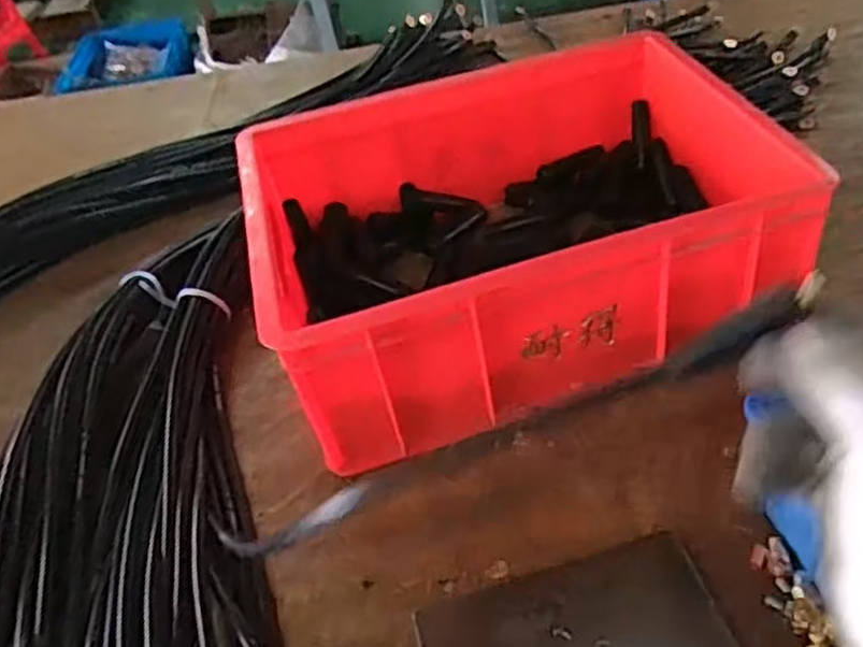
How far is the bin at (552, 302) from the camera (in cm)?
65.3
